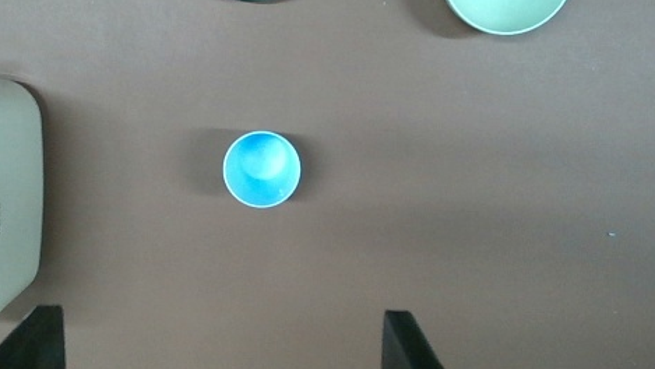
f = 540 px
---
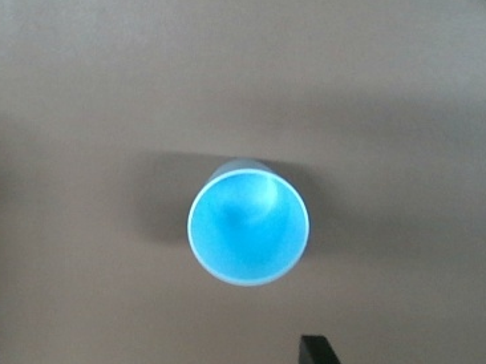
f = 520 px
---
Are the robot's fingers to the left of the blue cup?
Yep
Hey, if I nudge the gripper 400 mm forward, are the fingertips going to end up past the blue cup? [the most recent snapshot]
Yep
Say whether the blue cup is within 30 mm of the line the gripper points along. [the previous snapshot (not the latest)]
Yep
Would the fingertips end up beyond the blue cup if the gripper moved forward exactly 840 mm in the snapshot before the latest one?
Yep
